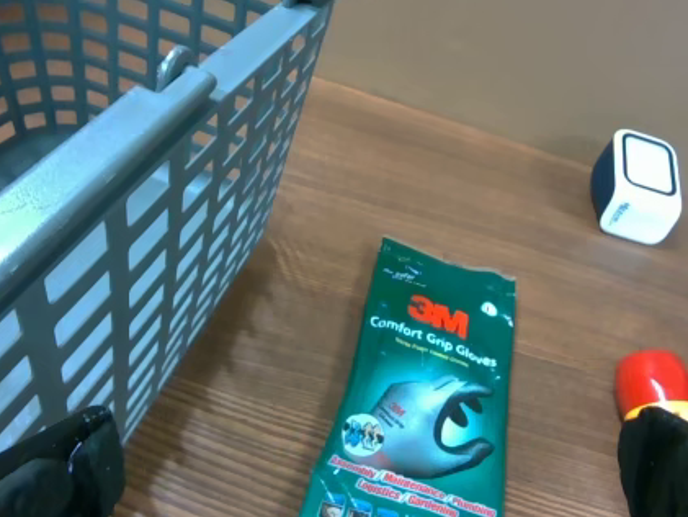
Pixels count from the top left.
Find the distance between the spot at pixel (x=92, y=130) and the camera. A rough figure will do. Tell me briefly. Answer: Approximately 13 centimetres.
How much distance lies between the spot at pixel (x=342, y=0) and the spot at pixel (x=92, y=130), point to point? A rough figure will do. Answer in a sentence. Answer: It comes to 62 centimetres.
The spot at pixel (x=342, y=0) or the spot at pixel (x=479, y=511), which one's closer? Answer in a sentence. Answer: It's the spot at pixel (x=479, y=511).
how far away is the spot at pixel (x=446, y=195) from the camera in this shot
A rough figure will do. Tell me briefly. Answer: About 62 centimetres from the camera.
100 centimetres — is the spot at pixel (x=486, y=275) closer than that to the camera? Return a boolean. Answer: true
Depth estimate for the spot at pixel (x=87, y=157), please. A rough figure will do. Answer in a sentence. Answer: The camera is 12 centimetres from the spot at pixel (x=87, y=157).
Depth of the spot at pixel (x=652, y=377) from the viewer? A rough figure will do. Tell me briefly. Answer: About 42 centimetres.
